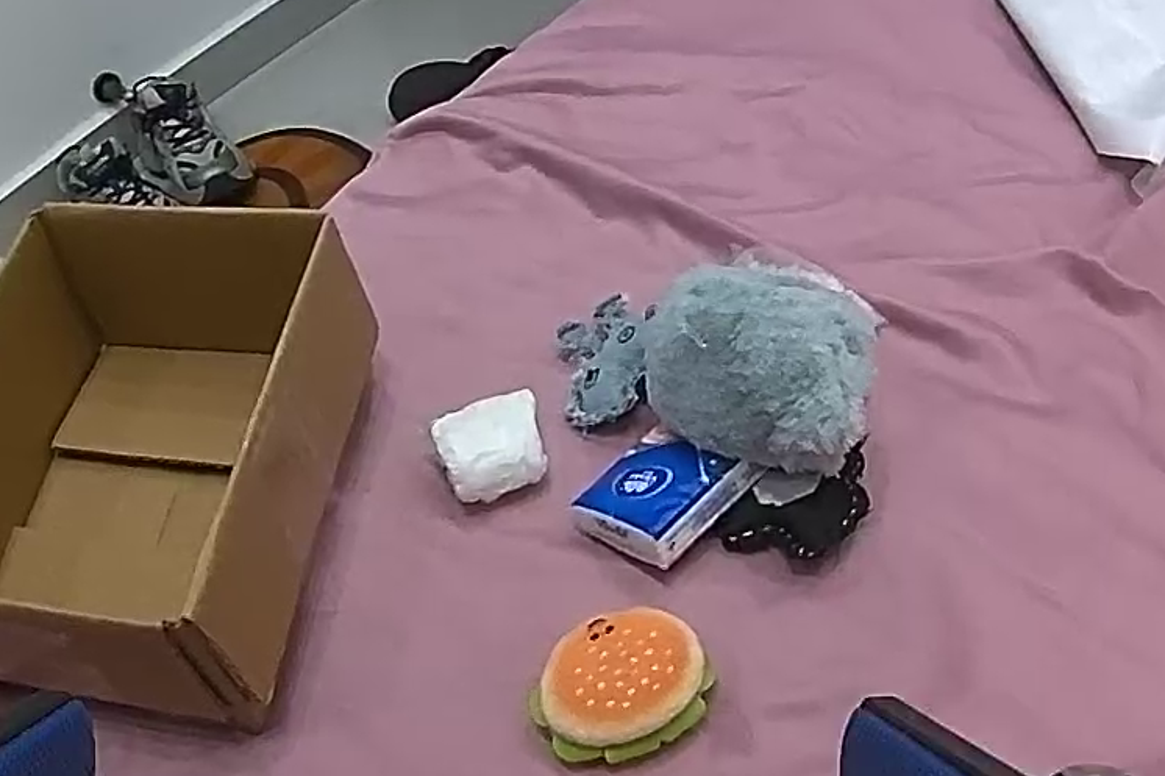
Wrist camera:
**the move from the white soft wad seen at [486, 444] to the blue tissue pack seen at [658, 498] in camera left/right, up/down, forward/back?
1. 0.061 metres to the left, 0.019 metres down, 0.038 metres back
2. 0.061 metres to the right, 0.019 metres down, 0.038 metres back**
2. 0.061 metres to the right, 0.019 metres down, 0.038 metres back

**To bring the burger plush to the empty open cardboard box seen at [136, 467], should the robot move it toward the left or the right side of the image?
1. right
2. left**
2. left

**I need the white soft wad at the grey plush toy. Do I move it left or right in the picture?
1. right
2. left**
1. right

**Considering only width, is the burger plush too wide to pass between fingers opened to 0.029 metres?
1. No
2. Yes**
2. Yes

